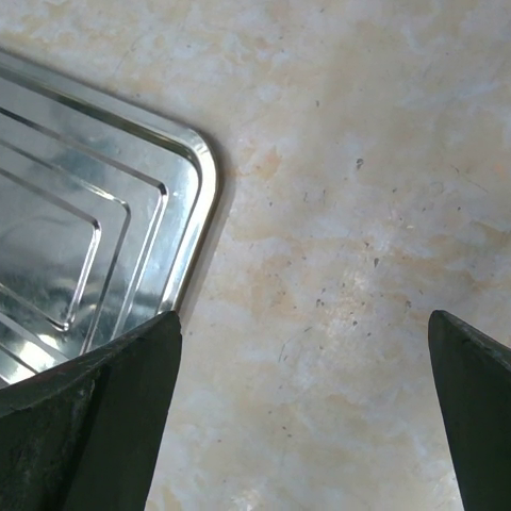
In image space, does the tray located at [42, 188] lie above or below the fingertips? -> Above.
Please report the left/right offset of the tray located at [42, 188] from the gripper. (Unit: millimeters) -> Left by 203 millimeters.
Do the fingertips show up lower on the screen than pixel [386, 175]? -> Yes.
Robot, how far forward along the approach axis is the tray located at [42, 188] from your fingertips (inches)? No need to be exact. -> Roughly 7 inches.
